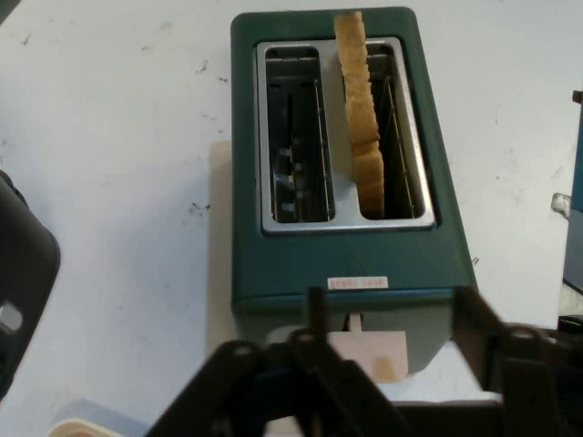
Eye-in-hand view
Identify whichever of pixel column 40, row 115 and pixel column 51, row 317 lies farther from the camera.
pixel column 40, row 115
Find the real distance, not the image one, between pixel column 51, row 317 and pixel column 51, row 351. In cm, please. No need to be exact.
3
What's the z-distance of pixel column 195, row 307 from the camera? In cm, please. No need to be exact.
43
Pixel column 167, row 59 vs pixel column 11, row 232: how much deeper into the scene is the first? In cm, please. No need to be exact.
18
